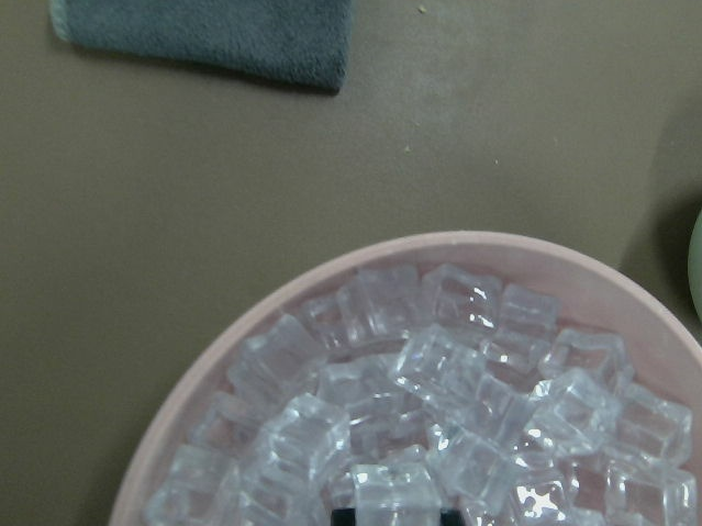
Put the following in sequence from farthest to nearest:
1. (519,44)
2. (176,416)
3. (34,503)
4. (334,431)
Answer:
(519,44) > (34,503) > (334,431) > (176,416)

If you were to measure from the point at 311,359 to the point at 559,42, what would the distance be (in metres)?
0.21

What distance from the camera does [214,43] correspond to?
217mm

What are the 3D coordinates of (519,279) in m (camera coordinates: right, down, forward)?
(0.059, 0.006, 0.178)

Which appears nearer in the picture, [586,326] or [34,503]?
[586,326]

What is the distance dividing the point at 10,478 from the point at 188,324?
0.10 metres

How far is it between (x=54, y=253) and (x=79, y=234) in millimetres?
13

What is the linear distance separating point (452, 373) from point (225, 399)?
0.08 metres

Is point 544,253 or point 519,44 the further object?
point 519,44

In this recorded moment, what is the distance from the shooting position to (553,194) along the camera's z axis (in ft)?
0.86

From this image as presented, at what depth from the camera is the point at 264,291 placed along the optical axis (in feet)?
0.76

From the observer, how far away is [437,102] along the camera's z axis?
0.25m

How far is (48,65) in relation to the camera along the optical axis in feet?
0.71

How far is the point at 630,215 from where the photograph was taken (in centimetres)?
26.9

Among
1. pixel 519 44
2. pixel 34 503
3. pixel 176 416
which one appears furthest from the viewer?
pixel 519 44

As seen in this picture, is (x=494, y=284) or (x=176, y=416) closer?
(x=176, y=416)

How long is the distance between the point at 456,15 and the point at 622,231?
14.1cm

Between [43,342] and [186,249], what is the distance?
70 millimetres

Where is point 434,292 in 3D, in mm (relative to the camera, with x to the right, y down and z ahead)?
(29, 10, 178)

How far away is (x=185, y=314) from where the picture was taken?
226 millimetres

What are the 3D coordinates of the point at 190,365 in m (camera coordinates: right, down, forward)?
(-0.071, 0.045, 0.226)

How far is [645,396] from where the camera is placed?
0.18 meters

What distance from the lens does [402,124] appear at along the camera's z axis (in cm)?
24.6
